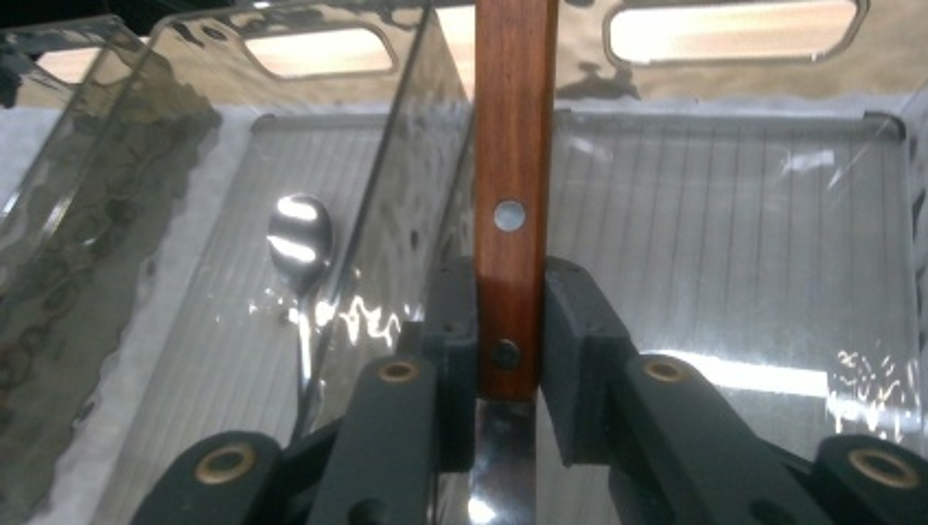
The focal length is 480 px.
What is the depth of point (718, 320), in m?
0.188
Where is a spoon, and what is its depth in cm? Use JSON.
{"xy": [298, 235], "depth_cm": 23.4}
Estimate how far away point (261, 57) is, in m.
0.256
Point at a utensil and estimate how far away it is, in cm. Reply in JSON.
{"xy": [508, 165], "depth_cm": 8.0}
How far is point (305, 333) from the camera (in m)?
0.236
